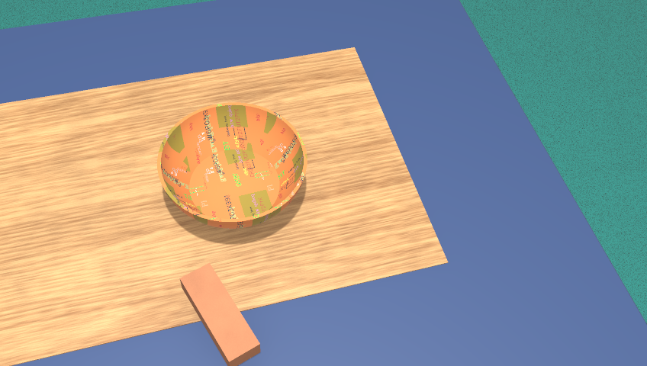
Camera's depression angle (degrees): 55 deg
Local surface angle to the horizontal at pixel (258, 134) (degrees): 57 deg
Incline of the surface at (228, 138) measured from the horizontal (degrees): 53 deg
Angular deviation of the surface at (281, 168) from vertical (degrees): 39 deg
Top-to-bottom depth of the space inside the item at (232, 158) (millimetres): 43 millimetres
